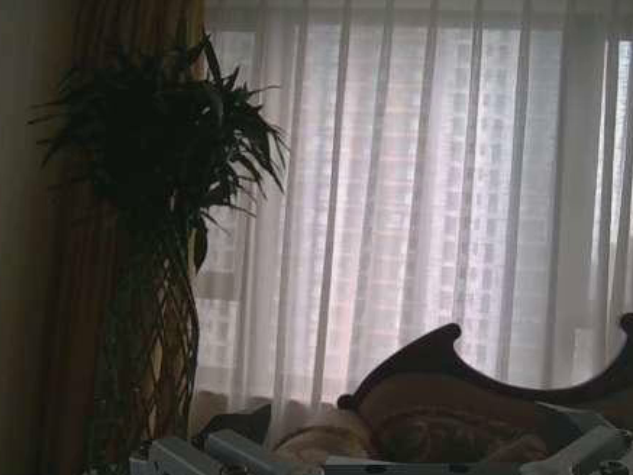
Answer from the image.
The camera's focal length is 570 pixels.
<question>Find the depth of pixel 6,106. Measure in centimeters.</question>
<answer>227.9 cm.</answer>
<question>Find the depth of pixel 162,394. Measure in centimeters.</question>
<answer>182.2 cm.</answer>
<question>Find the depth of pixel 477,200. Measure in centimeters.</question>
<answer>235.9 cm.</answer>
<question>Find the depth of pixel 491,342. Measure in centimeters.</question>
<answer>228.4 cm.</answer>
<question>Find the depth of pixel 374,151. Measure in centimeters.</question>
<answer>247.2 cm.</answer>
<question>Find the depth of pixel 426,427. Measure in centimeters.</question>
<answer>149.1 cm.</answer>
